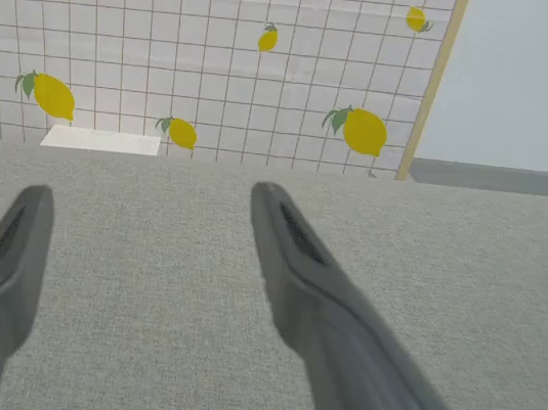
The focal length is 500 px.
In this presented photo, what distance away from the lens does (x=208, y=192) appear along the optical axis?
0.390m

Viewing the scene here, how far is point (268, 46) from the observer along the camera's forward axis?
83.7 centimetres

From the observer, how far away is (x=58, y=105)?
85.0cm

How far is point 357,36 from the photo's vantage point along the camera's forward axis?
844 mm

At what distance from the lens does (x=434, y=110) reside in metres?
1.123

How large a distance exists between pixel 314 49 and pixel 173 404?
71.3 cm

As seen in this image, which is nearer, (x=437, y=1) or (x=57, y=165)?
(x=57, y=165)

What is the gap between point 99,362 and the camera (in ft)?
0.782

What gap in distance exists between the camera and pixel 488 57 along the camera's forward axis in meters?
1.076

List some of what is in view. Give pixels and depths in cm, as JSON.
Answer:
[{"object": "lemon-print screen", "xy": [113, 20], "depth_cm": 78.1}]

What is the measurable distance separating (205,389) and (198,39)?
0.684 metres

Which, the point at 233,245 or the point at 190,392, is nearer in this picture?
the point at 190,392

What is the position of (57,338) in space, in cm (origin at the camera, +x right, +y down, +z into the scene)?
(-10.7, 6.9, 24.3)

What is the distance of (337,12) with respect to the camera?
82.1 centimetres

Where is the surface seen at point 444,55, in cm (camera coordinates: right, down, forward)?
(25.8, -23.6, 87.3)

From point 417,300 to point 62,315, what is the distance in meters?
0.203

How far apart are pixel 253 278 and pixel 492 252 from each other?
0.177 m

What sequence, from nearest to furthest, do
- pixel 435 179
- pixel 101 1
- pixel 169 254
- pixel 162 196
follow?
pixel 169 254 → pixel 162 196 → pixel 101 1 → pixel 435 179
